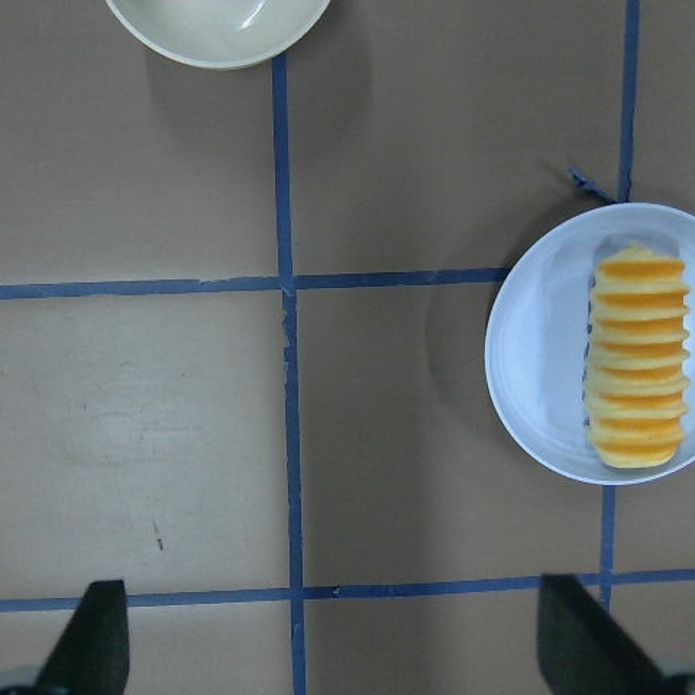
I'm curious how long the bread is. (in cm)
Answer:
15.4 centimeters.
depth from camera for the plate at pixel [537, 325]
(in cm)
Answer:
49.0 centimeters.
